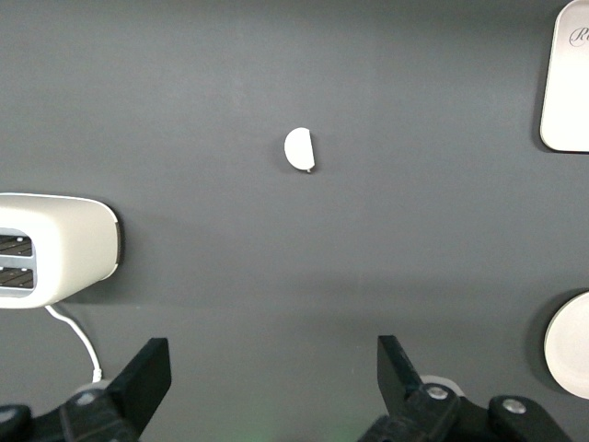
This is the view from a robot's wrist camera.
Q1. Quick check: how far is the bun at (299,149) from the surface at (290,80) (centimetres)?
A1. 11.1 cm

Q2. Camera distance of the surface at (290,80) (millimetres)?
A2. 558 mm

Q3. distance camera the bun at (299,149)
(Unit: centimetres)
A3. 55.4 cm

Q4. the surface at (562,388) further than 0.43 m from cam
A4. Yes

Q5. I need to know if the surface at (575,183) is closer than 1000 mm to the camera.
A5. Yes

